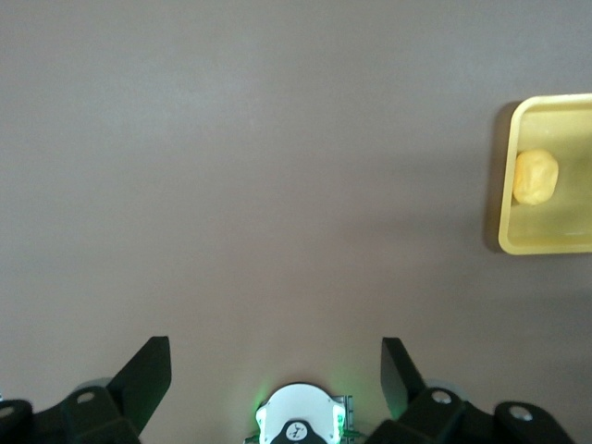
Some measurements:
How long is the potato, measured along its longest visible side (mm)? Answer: about 90 mm
